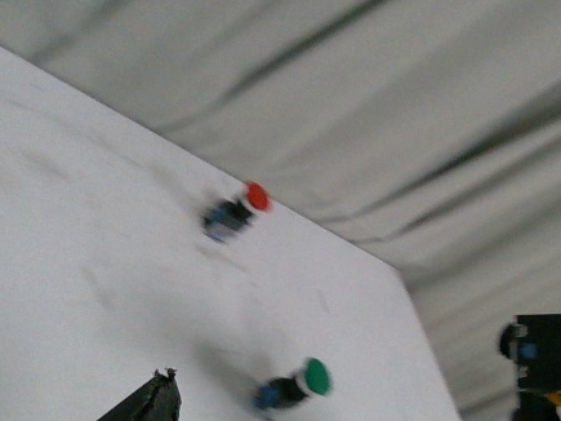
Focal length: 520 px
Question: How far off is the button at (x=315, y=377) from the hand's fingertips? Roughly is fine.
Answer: Roughly 390 millimeters.

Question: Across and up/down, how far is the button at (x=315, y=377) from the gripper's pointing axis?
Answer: Left: 26 millimeters; down: 258 millimeters.

